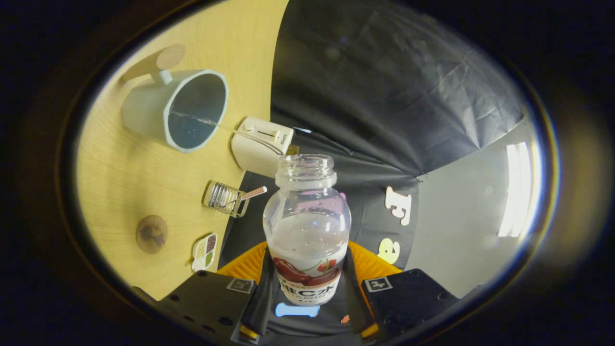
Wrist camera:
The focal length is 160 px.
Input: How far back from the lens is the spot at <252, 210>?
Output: Close to 0.816 metres.
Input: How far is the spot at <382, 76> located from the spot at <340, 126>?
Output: Approximately 0.540 metres.
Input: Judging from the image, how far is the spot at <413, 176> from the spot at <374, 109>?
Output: The distance is about 0.968 metres.
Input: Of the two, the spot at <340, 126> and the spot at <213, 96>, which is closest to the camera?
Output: That's the spot at <213, 96>.
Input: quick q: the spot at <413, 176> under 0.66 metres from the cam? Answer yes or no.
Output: no
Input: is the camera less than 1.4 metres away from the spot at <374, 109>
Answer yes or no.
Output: yes
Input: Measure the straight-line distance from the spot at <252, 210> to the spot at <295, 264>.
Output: Approximately 0.799 metres.
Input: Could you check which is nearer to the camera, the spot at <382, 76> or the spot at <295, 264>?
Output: Should be the spot at <295, 264>.
